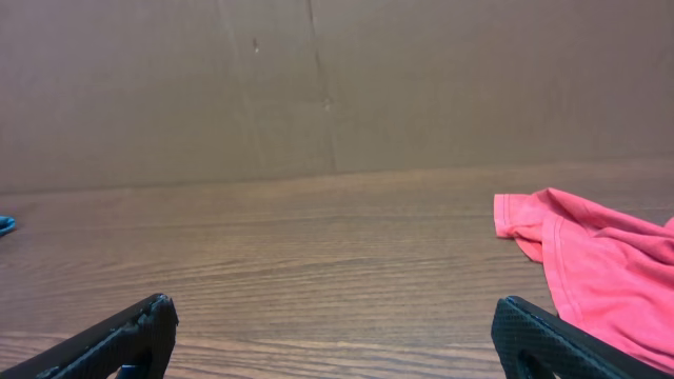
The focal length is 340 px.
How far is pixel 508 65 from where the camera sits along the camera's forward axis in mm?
519

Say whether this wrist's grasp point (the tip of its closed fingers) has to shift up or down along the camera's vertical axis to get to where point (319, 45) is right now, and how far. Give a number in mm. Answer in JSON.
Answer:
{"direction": "up", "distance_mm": 262}

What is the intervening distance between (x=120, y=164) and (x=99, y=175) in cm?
6.7

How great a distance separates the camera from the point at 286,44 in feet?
1.81

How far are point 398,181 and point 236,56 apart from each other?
34.5cm

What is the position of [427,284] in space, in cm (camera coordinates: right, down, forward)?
(9.7, 10.1, 35.4)

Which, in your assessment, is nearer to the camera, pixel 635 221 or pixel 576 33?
pixel 635 221

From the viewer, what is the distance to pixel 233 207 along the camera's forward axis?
0.58 metres

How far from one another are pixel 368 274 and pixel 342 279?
2.9 centimetres

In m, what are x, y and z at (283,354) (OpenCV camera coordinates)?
(-0.044, 0.147, 0.301)

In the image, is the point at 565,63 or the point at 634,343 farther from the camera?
the point at 565,63

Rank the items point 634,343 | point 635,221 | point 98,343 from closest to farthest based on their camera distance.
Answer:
point 98,343 < point 634,343 < point 635,221

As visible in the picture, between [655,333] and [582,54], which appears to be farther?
[582,54]

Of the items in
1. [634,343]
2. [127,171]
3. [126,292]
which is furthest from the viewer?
[127,171]

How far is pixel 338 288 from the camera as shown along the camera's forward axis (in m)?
0.37

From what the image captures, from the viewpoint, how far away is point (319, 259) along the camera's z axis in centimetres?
41.8

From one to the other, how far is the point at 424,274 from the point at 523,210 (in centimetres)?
17.4

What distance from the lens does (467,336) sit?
0.959ft

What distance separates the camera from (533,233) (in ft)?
1.28

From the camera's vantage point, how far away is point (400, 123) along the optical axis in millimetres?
584

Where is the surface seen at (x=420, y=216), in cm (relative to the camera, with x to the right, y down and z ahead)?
(12.0, 3.9, 47.4)

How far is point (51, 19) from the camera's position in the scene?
58.7cm

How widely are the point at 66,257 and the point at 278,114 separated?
393mm

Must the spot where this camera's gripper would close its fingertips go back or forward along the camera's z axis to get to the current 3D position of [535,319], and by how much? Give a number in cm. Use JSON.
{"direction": "back", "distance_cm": 1.8}

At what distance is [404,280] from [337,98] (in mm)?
337

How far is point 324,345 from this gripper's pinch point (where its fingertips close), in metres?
0.23

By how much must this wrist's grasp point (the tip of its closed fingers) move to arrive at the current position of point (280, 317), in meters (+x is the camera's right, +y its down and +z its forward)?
(-0.053, 0.094, 0.246)
